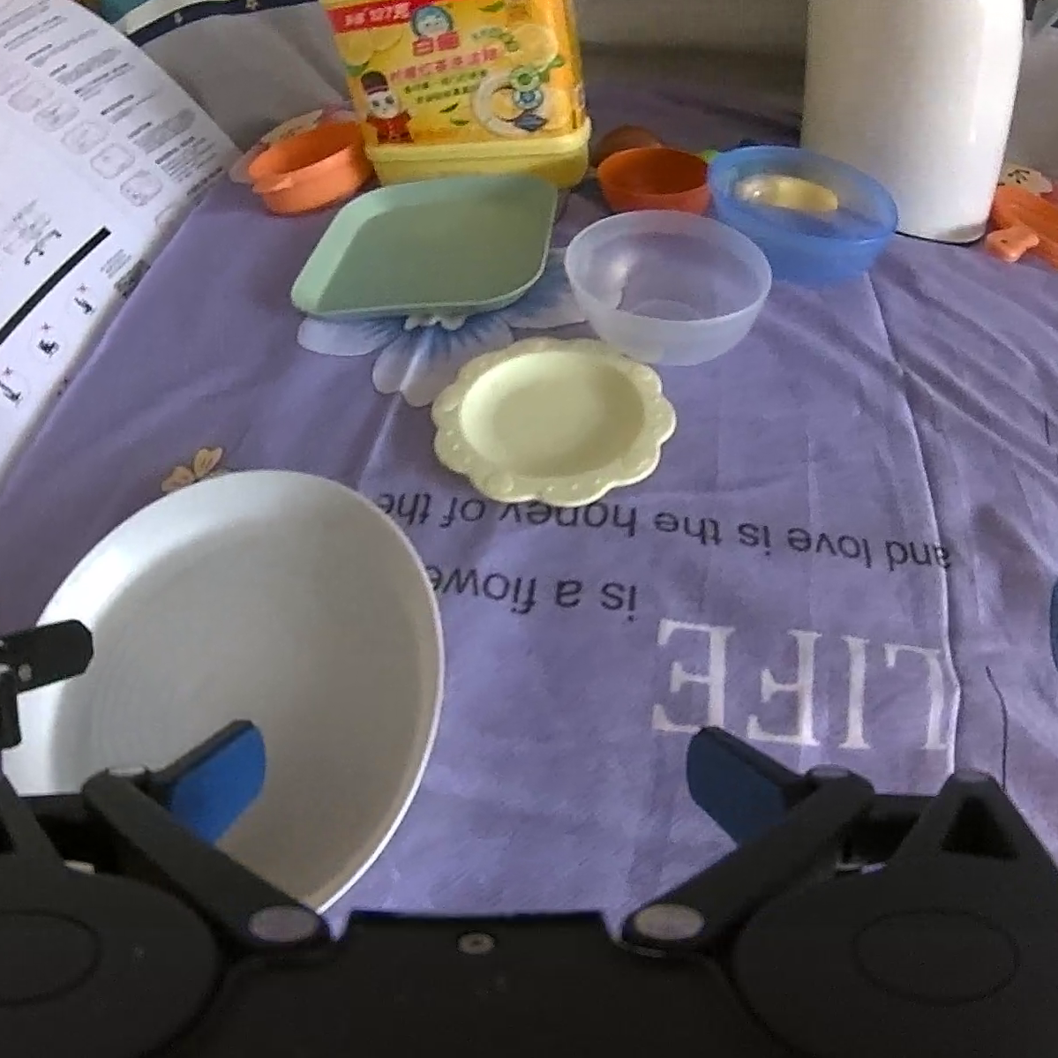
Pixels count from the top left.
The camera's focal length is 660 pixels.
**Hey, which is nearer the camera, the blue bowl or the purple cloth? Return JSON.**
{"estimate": "purple cloth"}

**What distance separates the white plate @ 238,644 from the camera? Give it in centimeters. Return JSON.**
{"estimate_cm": 23.0}

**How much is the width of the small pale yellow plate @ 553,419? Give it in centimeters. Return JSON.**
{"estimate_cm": 10.2}

